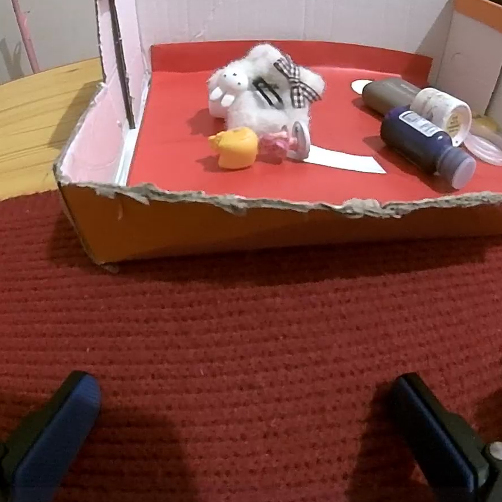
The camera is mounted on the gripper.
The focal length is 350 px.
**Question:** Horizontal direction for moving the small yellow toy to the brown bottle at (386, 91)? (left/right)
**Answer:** right

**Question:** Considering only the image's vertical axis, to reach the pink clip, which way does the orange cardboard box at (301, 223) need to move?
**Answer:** up

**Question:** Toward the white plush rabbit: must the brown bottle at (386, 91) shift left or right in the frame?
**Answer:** left

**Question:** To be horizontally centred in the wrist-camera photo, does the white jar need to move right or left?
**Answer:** left

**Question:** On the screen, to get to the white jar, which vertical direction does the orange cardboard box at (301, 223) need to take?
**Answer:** up

